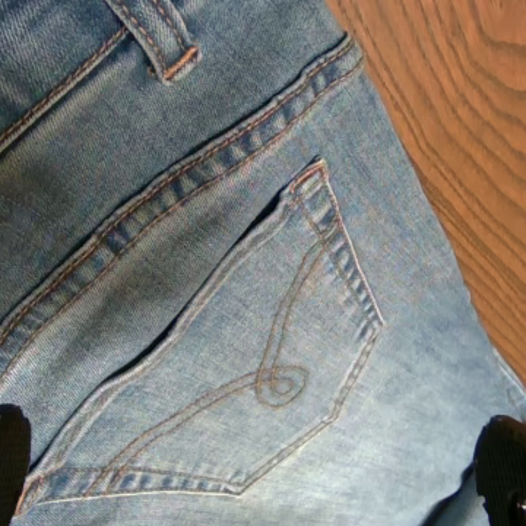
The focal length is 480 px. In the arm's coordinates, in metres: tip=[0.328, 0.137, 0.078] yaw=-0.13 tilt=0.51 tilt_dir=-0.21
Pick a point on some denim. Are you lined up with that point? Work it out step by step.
Denim: pixel (116, 238)
Spot straight below the gripper: (127, 255)
Error right in the image ~ -0.003 m
Error up in the image ~ 0.007 m
Image right, in the arm's axes = (cos(yaw), sin(yaw)) = (cos(-0.13), sin(-0.13)) = (0.992, -0.130)
Image up, in the arm's axes = (-sin(yaw), cos(yaw)) = (0.130, 0.992)
Move = error right * image right + error up * image up = -0.003 * (0.992, -0.130) + 0.007 * (0.130, 0.992) = (-0.002, 0.007) m
Target = tip + move = (0.328, 0.137) + (-0.002, 0.007) = (0.326, 0.144) m
Length of the move = sqrt((-0.002)**2 + 0.007**2) = 0.007 m
Lined up (within 0.02 m)? 0.007 < 0.02, so yes
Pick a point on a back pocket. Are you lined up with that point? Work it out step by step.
Back pocket: pixel (235, 389)
Spot straight below the gripper: (127, 255)
Error right in the image ~ 0.038 m
Error up in the image ~ -0.072 m
Image right, in the arm's axes = (cos(yaw), sin(yaw)) = (cos(-0.13), sin(-0.13)) = (0.992, -0.130)
Image up, in the arm's axes = (-sin(yaw), cos(yaw)) = (0.130, 0.992)
Move = error right * image right + error up * image up = 0.038 * (0.992, -0.130) + (-0.072) * (0.130, 0.992) = (0.028, -0.076) m
Target = tip + move = (0.328, 0.137) + (0.028, -0.076) = (0.356, 0.061) m
Length of the move = sqrt(0.028**2 + (-0.076)**2) = 0.081 m
Lined up (within 0.02 m)? 0.081 >= 0.02, so no
